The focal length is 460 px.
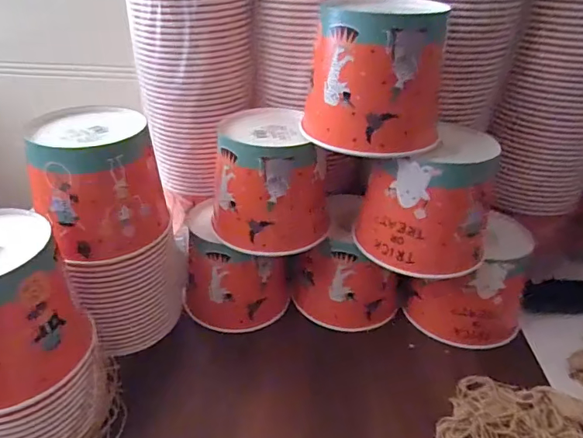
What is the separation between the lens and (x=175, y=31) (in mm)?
569

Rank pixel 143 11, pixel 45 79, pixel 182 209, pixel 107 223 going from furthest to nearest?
pixel 45 79 > pixel 182 209 > pixel 143 11 > pixel 107 223

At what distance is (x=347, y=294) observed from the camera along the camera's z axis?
63.6 cm

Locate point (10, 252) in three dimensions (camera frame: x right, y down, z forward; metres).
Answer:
(-0.263, 0.031, 0.420)

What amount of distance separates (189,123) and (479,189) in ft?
1.249

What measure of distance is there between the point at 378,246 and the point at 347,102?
0.580 ft

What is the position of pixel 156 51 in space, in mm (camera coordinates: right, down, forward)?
(-175, -217, 592)

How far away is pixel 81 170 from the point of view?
18.75 inches

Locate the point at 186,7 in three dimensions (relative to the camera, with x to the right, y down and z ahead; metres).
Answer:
(-0.127, -0.254, 0.551)

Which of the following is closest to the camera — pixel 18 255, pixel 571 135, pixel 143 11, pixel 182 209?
pixel 18 255

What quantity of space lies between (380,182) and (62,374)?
1.290 feet

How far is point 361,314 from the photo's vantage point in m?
0.655

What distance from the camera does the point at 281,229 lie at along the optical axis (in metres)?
0.565

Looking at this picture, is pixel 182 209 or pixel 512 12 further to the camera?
pixel 182 209

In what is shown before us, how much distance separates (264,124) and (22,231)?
303 millimetres

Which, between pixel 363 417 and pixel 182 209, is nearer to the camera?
pixel 363 417

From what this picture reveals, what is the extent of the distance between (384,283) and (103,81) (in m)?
0.715

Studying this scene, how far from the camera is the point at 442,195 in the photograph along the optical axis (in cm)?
50.3

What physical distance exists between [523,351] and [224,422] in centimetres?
41.8

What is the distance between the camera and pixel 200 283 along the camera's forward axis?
64.3 cm

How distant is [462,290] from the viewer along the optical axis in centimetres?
61.8

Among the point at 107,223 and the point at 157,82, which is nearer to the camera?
the point at 107,223

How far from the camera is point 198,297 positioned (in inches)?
25.71
